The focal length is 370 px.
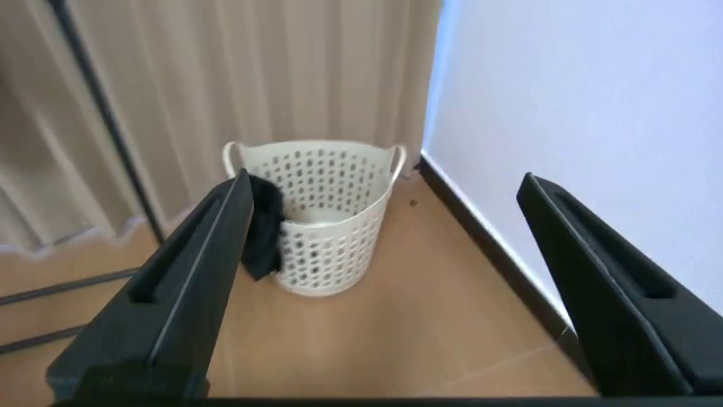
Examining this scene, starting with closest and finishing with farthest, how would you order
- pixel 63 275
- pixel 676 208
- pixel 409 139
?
pixel 676 208 < pixel 63 275 < pixel 409 139

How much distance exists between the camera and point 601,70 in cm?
72.9

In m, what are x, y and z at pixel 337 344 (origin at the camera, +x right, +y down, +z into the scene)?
(-0.059, 0.357, 0.943)

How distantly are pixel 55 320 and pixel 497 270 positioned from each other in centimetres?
126.7

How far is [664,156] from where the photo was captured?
642mm

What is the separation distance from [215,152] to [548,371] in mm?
1126

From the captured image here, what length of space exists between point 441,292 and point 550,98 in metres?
0.590

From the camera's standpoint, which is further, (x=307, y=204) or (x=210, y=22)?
(x=307, y=204)

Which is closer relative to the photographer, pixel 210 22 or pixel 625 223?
pixel 625 223

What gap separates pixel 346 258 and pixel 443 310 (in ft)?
1.076

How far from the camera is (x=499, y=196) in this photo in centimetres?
109.4

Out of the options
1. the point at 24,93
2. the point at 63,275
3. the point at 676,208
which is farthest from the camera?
the point at 63,275

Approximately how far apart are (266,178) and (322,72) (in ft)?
1.204

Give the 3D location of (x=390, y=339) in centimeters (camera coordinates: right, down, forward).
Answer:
(7.9, 34.9, 95.4)

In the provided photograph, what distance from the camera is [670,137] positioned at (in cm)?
62.9

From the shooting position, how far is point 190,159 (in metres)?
1.181

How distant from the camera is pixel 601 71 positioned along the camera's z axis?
73.0cm

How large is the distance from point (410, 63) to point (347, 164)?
16.07 inches

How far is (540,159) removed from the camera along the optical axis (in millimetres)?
920

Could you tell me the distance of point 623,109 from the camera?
2.303 feet

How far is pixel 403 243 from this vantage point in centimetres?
122.3

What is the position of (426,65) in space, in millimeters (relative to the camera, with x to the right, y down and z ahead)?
(220, -466, 1202)

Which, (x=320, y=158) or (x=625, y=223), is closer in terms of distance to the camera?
(x=625, y=223)
